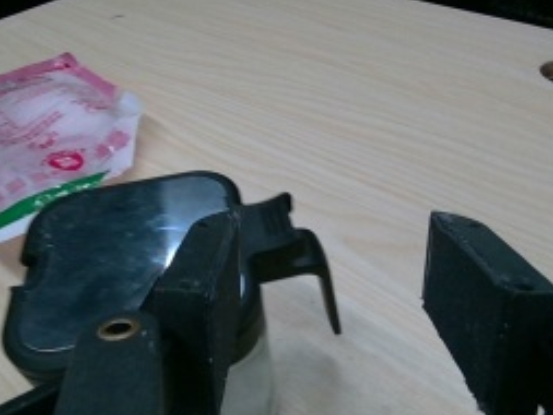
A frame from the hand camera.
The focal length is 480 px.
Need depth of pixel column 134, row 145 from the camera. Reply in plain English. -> Seen from the camera, pixel column 134, row 145 lies at a depth of 322 millimetres.
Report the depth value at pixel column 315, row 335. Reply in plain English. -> The depth of pixel column 315, row 335 is 223 millimetres.
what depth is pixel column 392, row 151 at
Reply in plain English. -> The estimated depth of pixel column 392, row 151 from the camera is 325 millimetres.
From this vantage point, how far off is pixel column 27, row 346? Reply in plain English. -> From where the picture was taken, pixel column 27, row 346 is about 129 millimetres away.
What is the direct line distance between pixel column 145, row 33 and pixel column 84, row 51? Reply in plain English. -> Between pixel column 145, row 33 and pixel column 84, row 51, the distance is 64 millimetres.
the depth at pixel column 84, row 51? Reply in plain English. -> Along the camera's viewing axis, pixel column 84, row 51 is 470 millimetres out.
